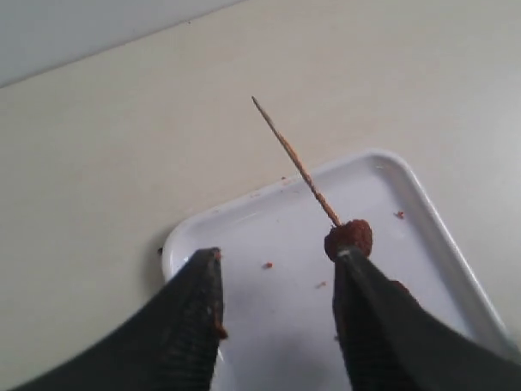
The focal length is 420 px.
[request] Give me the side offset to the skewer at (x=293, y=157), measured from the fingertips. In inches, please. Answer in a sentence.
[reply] The lateral move that lines the hand up with the skewer at (x=293, y=157) is 0.6 inches right.
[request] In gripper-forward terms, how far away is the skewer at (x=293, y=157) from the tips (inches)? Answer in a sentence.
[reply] The skewer at (x=293, y=157) lies ahead of the gripper tips, along the gripper axis, by 8.3 inches.
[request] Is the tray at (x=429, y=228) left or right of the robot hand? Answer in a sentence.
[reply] Horizontally, the tray at (x=429, y=228) is offset from the gripper to the right.
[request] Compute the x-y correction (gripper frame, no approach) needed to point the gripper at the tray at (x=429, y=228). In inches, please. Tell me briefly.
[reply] Go 4.6 inches right and 3.3 inches down.
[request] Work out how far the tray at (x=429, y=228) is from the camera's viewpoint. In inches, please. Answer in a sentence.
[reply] Seen from the camera, the tray at (x=429, y=228) lies at a depth of 12.5 inches.
